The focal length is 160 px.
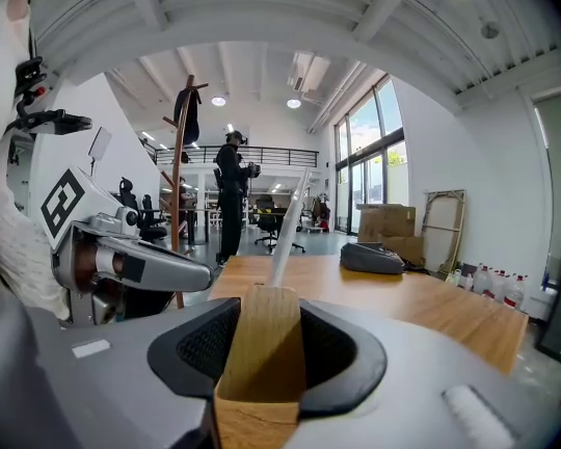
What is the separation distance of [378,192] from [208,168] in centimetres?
563.8

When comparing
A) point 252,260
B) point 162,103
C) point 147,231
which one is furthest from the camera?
point 162,103

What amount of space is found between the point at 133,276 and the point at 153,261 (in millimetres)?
23

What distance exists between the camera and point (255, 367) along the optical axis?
0.236 ft

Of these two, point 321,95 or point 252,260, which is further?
point 321,95

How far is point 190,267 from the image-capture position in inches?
4.87

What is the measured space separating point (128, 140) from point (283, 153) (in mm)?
4969

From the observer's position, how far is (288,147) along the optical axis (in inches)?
225.92

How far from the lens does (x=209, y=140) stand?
208.46 inches

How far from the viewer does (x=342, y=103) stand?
4.199 m

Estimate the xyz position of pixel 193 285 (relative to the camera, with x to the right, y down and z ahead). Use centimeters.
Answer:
(-7.8, 5.6, 12.7)

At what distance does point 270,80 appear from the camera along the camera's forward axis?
4.072m

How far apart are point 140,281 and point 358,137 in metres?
5.585

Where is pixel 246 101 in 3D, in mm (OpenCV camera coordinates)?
(-1205, -4690, 4962)

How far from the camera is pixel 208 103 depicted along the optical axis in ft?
15.408

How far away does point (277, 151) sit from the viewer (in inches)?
224.20

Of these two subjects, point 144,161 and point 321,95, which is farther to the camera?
point 321,95
